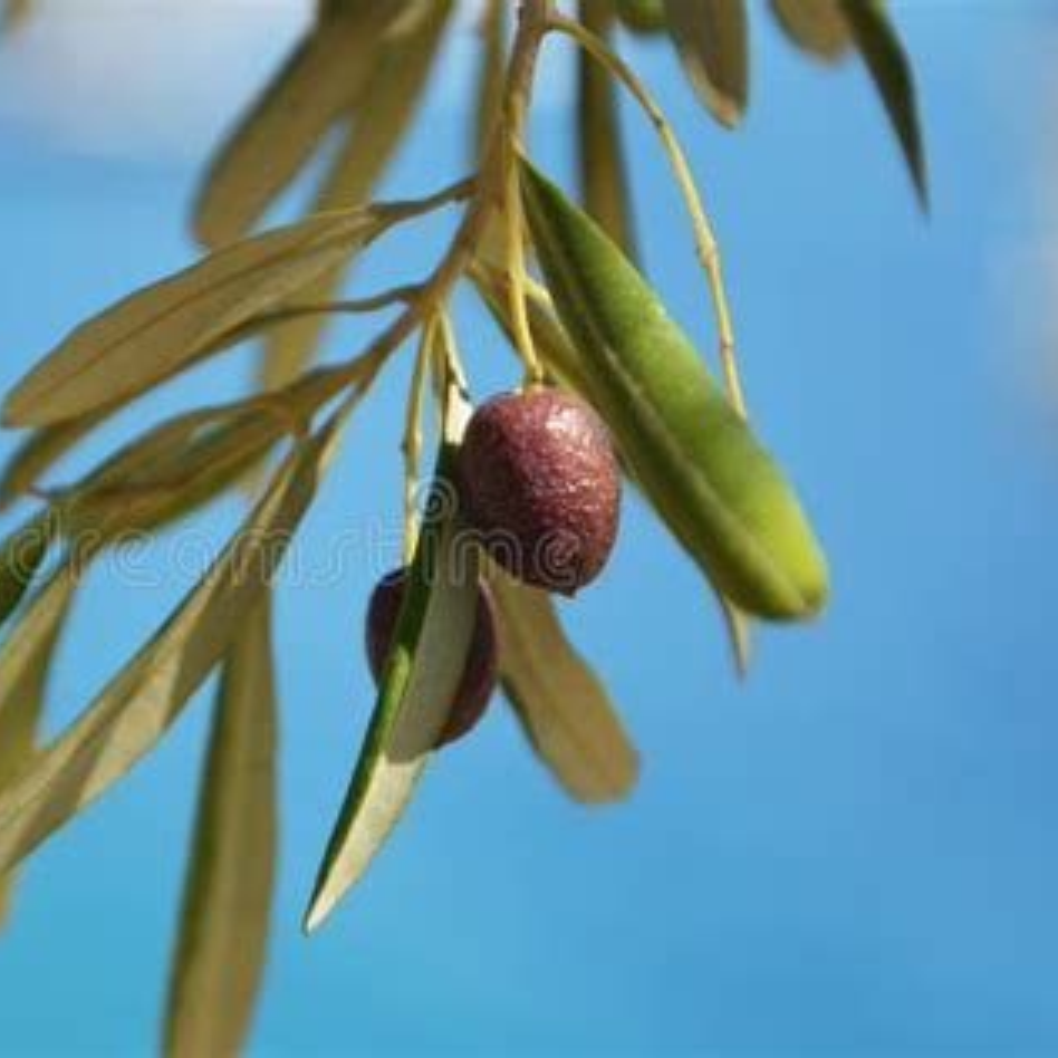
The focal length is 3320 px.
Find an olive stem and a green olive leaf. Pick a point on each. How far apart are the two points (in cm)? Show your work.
Olive stem: at (681, 182), depth ~ 32.6 cm
Green olive leaf: at (410, 688), depth ~ 31.8 cm
Difference in the image plane ~ 5.6 cm
Depth difference = 32.6 - 31.8 = 0.8 cm
Total distance = sqrt(difference in the image plane**2 + depth difference**2) = sqrt(5.6**2 + 0.8**2) = 5.7 cm
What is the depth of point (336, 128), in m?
0.436
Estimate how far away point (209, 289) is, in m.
0.338
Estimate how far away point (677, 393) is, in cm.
29.6
